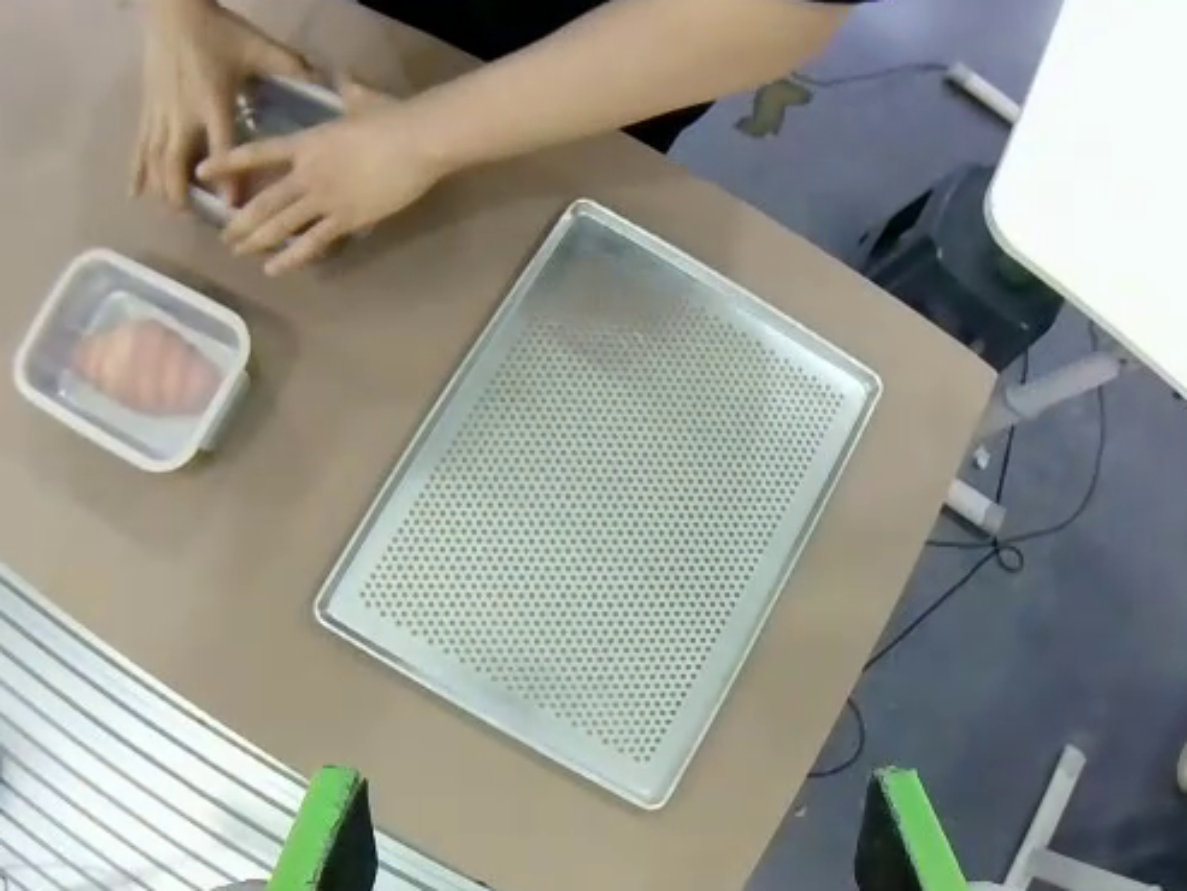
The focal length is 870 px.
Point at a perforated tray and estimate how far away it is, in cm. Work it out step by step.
Pixel: (581, 538)
Edges: (480, 719), (733, 284)
Size in pixels = √((733 - 480)² + (719 - 284)²) = 503 px
Physical size ≈ 40.8 cm
Depth = focal length × physical size / size in pixels = 870 × 40.8 / 503 = 70.6 cm
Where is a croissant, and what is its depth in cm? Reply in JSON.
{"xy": [143, 364], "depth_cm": 59.5}
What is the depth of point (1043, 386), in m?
1.116
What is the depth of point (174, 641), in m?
0.619
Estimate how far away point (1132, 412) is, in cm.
174.3
